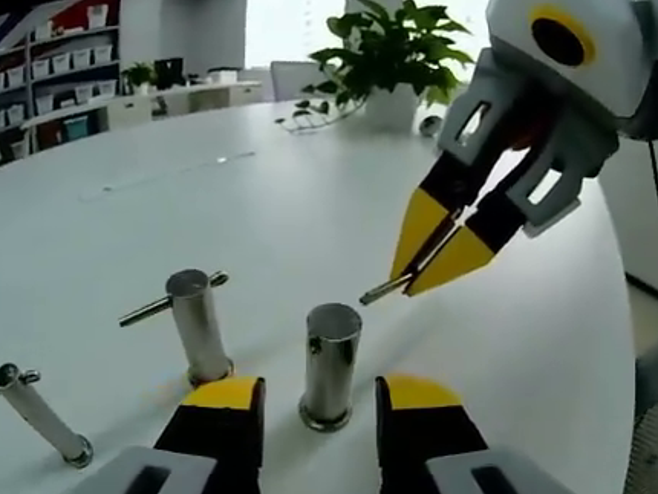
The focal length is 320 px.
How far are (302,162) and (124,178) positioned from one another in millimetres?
280

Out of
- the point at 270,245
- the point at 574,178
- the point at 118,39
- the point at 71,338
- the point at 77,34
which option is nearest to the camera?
the point at 574,178

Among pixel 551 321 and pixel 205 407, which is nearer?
pixel 205 407

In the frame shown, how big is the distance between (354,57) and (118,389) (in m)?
0.779

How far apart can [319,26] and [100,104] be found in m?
2.381

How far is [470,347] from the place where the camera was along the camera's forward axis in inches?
7.29

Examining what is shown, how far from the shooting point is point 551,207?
0.118m

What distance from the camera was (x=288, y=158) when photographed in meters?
0.509

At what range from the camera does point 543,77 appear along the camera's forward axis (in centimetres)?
10.5

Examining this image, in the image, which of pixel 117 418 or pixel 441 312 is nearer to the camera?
pixel 117 418

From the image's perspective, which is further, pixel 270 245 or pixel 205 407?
pixel 270 245

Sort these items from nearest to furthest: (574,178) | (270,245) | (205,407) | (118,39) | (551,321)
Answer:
(205,407) → (574,178) → (551,321) → (270,245) → (118,39)

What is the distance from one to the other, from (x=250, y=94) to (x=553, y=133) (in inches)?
136.99

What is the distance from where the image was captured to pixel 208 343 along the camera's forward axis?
5.25 inches

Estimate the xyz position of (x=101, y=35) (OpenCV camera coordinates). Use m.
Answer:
(-3.399, -3.184, 3.198)

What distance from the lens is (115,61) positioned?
3.485 metres

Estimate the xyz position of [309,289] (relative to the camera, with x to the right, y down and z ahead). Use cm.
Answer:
(-1.3, 3.0, 22.8)

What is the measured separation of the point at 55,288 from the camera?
19.3 centimetres

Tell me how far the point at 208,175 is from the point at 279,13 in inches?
156.16

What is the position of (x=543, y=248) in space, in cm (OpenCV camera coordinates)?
(23.7, 0.4, 30.1)

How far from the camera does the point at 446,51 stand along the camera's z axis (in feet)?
2.076

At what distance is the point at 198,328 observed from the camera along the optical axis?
0.126 meters

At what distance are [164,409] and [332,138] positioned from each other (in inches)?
24.07
